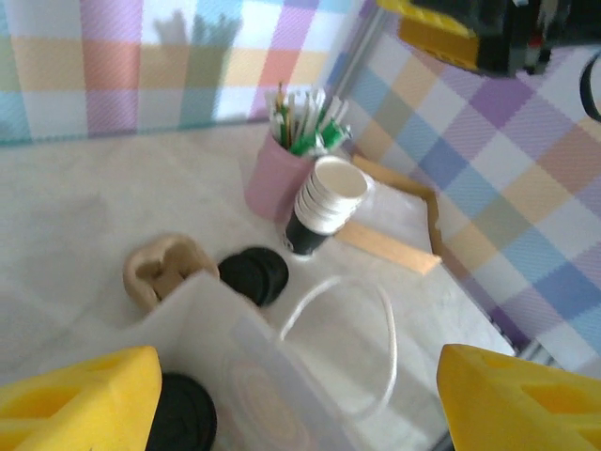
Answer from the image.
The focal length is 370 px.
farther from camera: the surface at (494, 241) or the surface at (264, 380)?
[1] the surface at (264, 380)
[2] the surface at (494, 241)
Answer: [2]
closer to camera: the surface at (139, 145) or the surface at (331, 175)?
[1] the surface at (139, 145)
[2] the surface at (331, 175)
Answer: [2]
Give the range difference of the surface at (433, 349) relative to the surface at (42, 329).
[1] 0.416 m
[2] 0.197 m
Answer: [2]
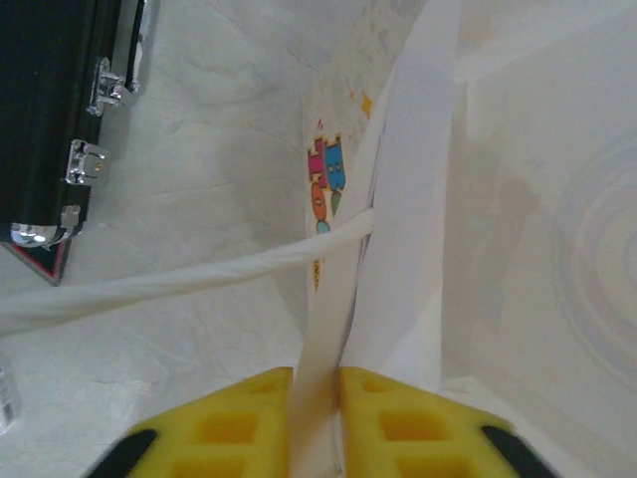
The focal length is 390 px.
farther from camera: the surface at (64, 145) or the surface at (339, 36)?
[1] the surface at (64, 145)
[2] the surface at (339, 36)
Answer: [2]
